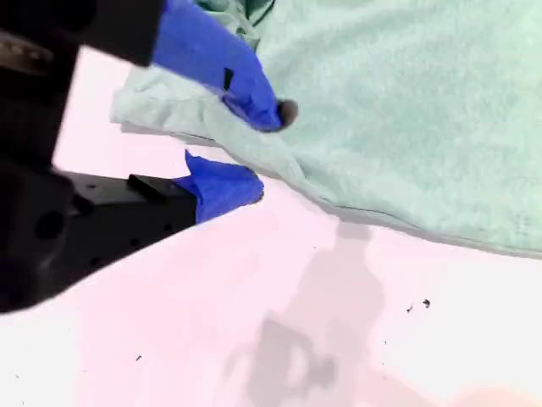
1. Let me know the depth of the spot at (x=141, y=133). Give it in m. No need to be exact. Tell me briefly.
The spot at (x=141, y=133) sits 0.22 m from the camera.
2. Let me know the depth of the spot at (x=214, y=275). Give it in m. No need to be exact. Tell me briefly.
The spot at (x=214, y=275) sits 0.20 m from the camera.
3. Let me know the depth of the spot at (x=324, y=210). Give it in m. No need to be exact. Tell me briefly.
The spot at (x=324, y=210) sits 0.17 m from the camera.
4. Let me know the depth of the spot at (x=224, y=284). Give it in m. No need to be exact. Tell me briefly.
The spot at (x=224, y=284) sits 0.19 m from the camera.
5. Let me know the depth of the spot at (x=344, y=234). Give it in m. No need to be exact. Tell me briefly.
The spot at (x=344, y=234) sits 0.16 m from the camera.
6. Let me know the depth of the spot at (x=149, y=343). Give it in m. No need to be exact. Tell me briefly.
The spot at (x=149, y=343) sits 0.21 m from the camera.
